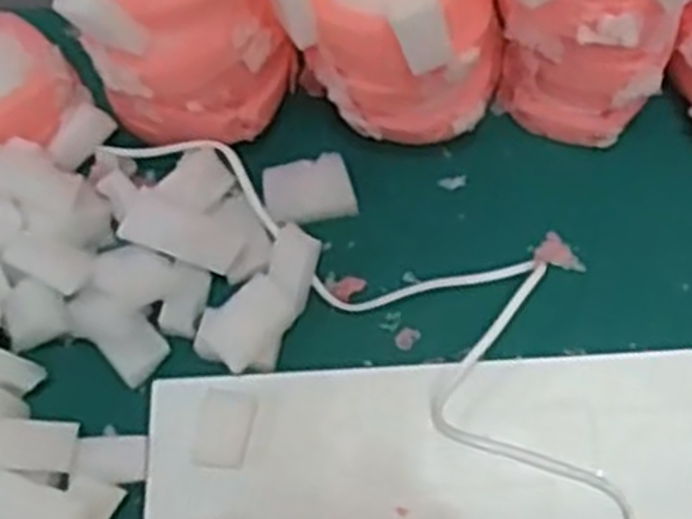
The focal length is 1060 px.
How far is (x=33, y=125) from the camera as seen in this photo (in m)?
0.655

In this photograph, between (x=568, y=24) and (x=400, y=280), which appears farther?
(x=400, y=280)

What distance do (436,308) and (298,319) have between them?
0.270ft

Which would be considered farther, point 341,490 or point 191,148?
point 191,148

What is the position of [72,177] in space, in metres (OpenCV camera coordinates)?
(-0.163, -0.050, 0.659)

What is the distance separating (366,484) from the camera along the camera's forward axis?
58.3cm

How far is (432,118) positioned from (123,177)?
187 millimetres

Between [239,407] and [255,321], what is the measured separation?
4.9 centimetres

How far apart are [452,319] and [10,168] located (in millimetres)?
269

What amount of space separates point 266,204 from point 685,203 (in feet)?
0.863

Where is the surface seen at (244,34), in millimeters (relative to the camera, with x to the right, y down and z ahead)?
(-54, -123, 583)

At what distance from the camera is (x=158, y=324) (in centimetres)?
62.2

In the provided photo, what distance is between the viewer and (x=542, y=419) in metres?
0.593

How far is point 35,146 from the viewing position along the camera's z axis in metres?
0.647

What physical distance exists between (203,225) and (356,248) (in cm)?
9.3

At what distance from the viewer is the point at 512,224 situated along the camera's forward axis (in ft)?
2.146

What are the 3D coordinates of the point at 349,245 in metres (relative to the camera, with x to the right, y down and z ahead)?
(0.003, -0.009, 0.654)

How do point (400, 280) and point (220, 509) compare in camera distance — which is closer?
point (220, 509)

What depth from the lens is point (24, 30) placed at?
67.6cm

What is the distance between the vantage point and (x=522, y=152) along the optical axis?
0.668 m

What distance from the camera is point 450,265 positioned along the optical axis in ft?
2.129
